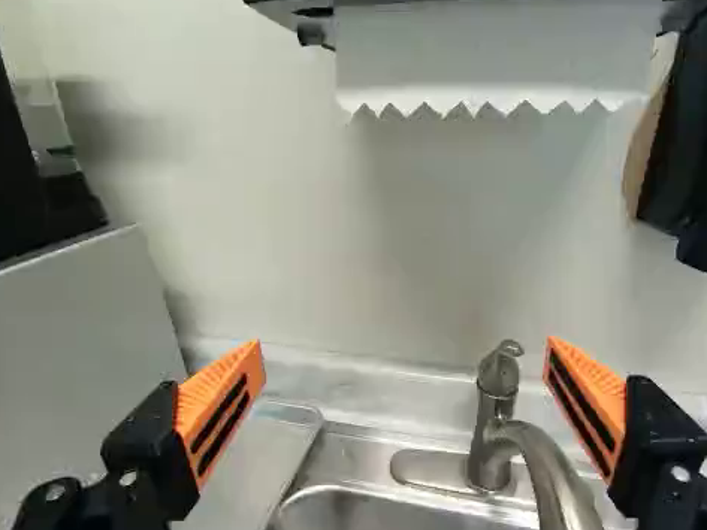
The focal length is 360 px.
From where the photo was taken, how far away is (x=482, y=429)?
40.7 cm

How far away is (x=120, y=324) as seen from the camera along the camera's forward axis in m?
0.499

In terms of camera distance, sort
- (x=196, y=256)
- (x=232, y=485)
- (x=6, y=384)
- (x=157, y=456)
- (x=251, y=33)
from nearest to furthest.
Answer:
(x=157, y=456) < (x=6, y=384) < (x=251, y=33) < (x=232, y=485) < (x=196, y=256)

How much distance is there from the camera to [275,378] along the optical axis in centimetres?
61.1

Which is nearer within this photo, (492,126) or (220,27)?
(492,126)

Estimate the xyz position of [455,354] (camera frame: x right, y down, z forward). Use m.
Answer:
(0.152, 0.135, 0.518)

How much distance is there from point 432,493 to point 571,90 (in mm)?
473

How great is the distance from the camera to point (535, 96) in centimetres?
21.3

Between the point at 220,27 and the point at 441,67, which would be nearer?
the point at 441,67

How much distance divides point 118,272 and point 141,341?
10.4cm

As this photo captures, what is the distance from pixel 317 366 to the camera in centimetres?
57.8

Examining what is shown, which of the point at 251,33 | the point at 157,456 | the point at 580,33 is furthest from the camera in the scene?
the point at 251,33

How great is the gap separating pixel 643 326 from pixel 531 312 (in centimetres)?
14.2

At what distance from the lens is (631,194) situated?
1.208 feet

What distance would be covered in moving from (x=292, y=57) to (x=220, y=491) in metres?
0.554

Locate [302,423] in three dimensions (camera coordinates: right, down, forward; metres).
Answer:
(-0.078, 0.249, 0.571)

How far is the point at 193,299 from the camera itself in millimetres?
636

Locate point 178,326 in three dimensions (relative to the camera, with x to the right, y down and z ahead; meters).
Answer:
(-0.305, 0.109, 0.673)

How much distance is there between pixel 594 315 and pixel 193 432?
479 mm

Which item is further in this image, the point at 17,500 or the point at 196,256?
the point at 196,256

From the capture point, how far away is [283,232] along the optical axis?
529 millimetres

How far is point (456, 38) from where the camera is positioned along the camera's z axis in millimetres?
212

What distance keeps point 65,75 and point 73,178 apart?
0.177m
